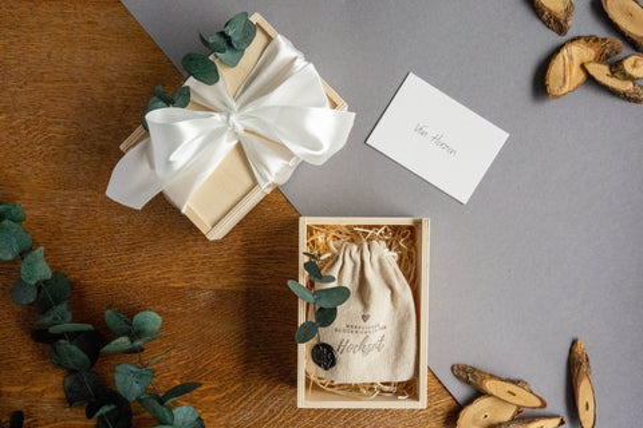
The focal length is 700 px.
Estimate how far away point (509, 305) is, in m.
0.605
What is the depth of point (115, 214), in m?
0.604
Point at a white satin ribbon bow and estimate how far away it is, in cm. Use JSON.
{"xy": [219, 130], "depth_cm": 53.1}
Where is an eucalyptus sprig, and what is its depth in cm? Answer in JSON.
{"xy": [319, 309], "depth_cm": 53.6}
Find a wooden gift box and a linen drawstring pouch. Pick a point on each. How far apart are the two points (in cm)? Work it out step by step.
Wooden gift box: at (233, 169), depth ≈ 54.5 cm
Linen drawstring pouch: at (370, 318), depth ≈ 55.1 cm
Gap in the image plane ≈ 15.8 cm
Depth gap = 55.1 - 54.5 = 0.6 cm
Straight-line distance = √(gap in the image plane² + depth gap²) = √(15.8² + 0.6²) = 15.8 cm
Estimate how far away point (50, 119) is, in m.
0.600
